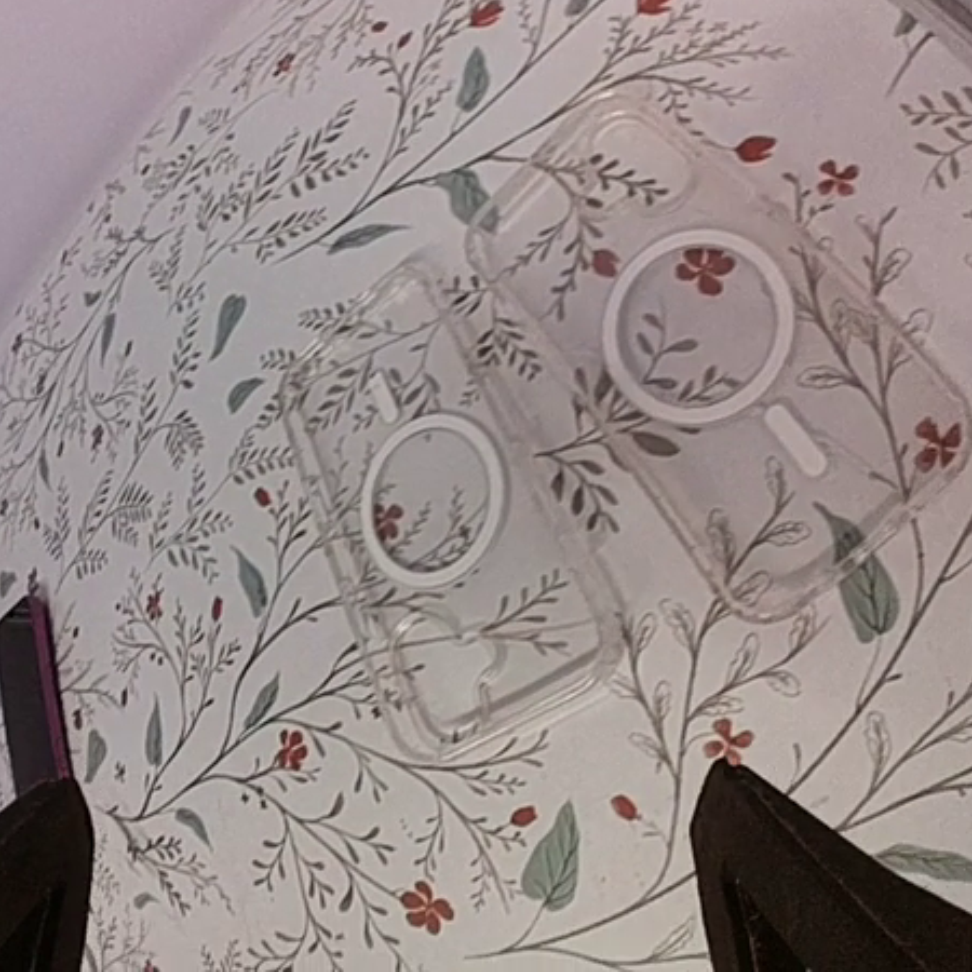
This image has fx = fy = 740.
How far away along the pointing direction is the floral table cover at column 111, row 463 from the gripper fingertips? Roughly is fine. 11 in
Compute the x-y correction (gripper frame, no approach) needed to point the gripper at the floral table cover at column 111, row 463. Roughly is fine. 6 in left, 3 in down
